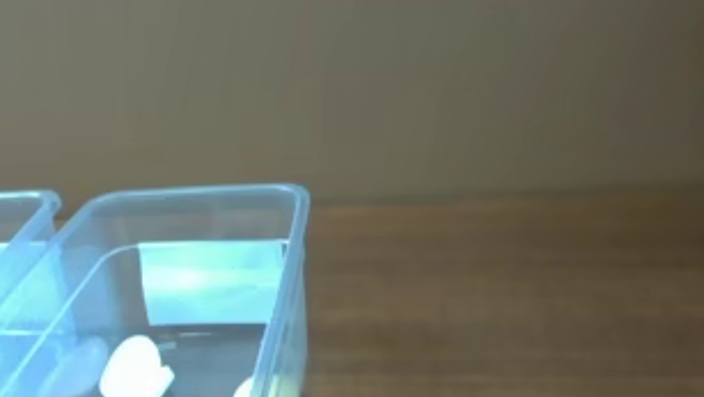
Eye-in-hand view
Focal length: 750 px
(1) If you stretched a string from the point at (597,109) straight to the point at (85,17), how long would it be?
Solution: Best guess: 411 mm.
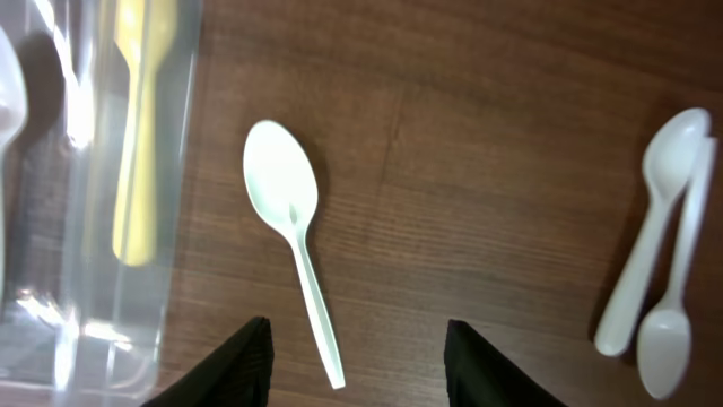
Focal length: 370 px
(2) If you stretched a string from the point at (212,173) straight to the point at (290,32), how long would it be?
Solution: Best guess: 89 mm.
